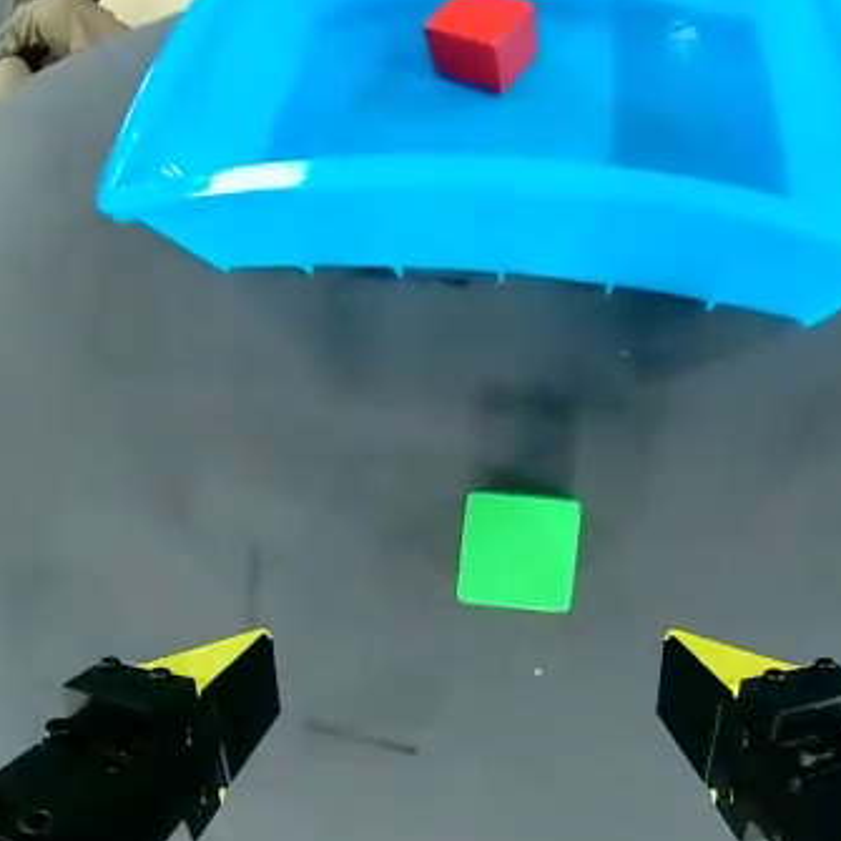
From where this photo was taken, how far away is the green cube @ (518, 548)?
13.5 cm.
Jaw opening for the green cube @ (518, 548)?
2.9 cm.
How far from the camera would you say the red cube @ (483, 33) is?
13.9 cm.
